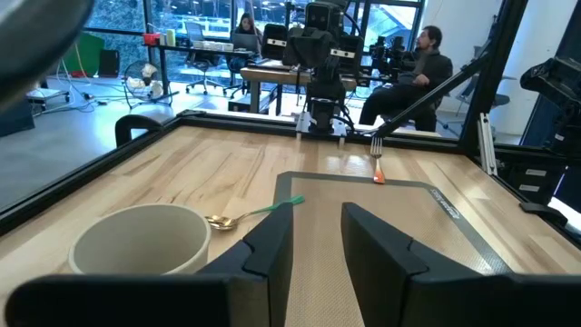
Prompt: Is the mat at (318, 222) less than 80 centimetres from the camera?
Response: Yes.

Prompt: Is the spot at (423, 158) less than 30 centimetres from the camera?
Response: No.

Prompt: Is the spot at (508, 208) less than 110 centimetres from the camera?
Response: Yes.

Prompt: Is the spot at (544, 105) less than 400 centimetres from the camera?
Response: Yes.

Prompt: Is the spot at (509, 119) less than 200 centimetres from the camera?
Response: No.

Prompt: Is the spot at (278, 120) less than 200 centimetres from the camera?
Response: Yes.

